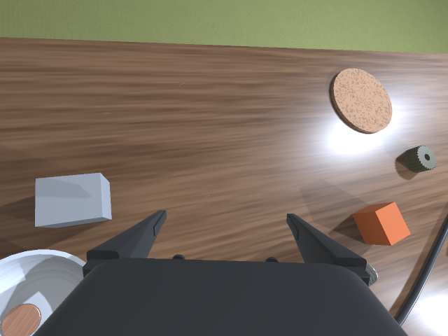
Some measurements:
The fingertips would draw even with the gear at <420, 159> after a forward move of 14.4 centimetres.
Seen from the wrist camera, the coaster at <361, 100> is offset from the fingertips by 17.8 centimetres right.
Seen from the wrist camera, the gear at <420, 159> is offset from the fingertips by 24.1 centimetres right.
